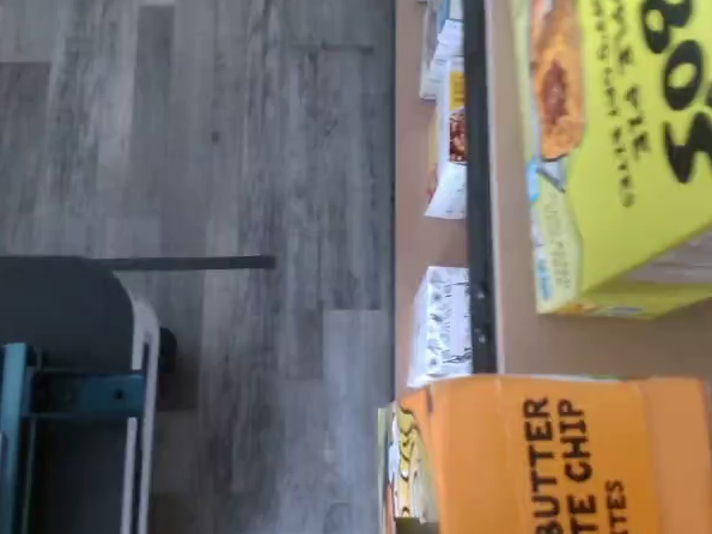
Let me check the distance from point (34,395) to point (150,281). Give it in centimetres. No need to be exact. Tell me briefly.

A straight line from point (34,395) to point (150,281) would be 41cm long.

From the camera's point of view, which is nearer: point (34,395) or point (150,281)? Tell me briefly.

Between point (34,395) and point (150,281), the one that comes first in depth is point (34,395).

Is distance camera to point (620,25) smaller than 9cm? (yes/no)

no

Say how far point (438,313) is from point (344,287). Give it in centimetres. No need to be exact. Tell me briefly.

The actual distance between point (438,313) and point (344,287) is close to 28cm.

Distance of point (456,346) from the lens, in centimetres? No need to be exact. Tell me briefly.

Seen from the camera, point (456,346) lies at a depth of 78cm.

If I'm looking through this camera, how far away is point (438,313), in centimetres? No need to be exact. Tell me briefly.

Point (438,313) sits 79cm from the camera.

What's the distance between point (259,353) and point (456,346), in centimetres? No need to be exact. Tell me briefly.

Straight-line distance, point (259,353) to point (456,346): 35cm.

Check whether the distance from the camera to point (259,353) is below 70cm. (yes/no)

no

